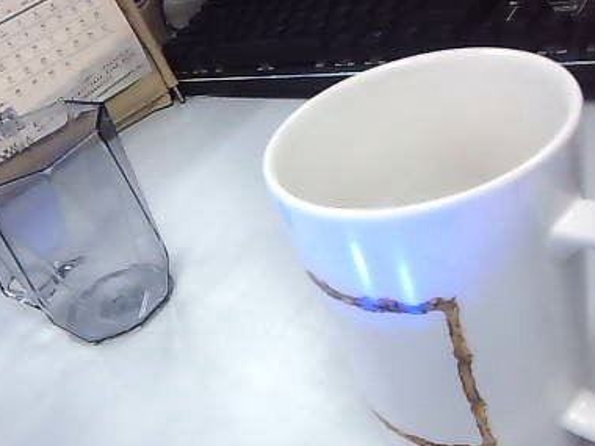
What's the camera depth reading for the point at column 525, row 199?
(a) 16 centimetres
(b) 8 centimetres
a
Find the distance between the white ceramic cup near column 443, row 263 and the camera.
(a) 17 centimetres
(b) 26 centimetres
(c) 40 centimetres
a
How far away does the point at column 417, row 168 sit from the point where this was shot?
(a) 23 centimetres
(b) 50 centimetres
a
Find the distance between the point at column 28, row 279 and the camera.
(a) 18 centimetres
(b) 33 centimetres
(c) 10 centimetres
b
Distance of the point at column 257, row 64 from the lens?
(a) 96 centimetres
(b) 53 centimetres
b
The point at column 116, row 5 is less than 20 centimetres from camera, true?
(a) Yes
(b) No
b
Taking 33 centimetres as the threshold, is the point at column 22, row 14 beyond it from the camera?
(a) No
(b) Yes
b
